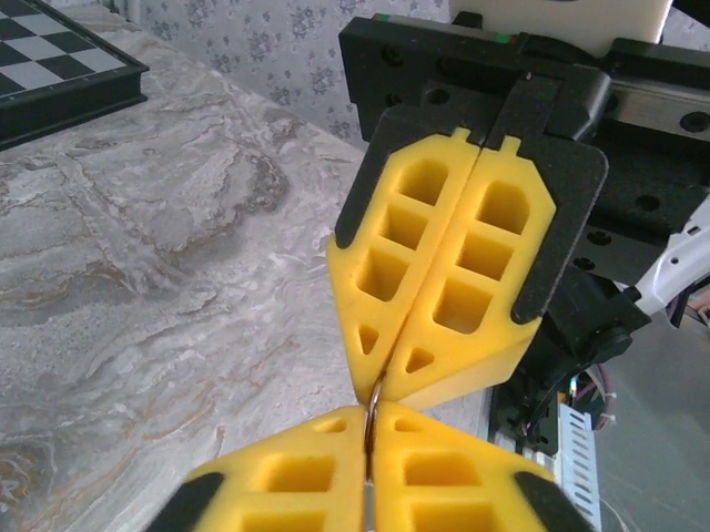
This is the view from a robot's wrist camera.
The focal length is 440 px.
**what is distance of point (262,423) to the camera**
0.330 meters

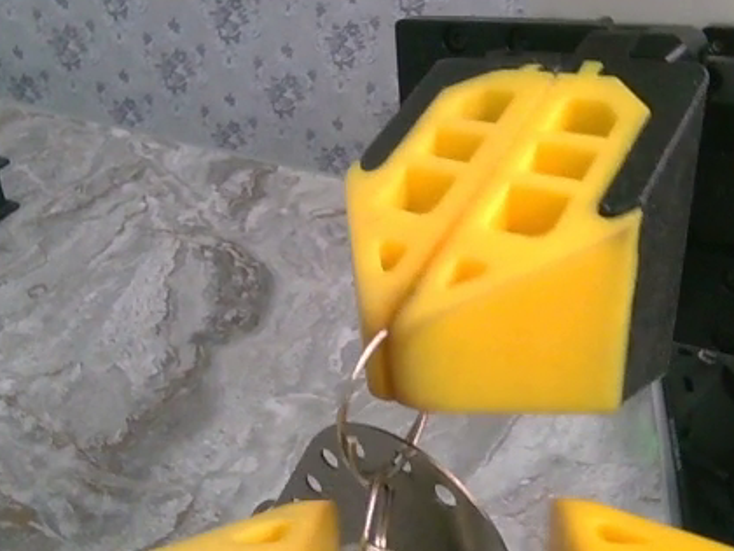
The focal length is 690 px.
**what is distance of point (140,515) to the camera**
0.368 meters

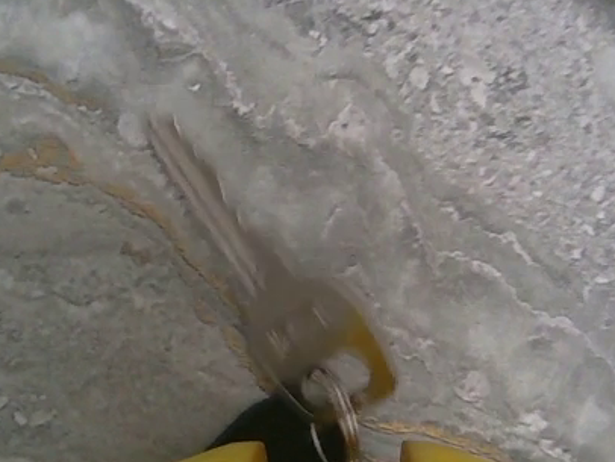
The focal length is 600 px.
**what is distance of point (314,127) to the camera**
0.102 meters

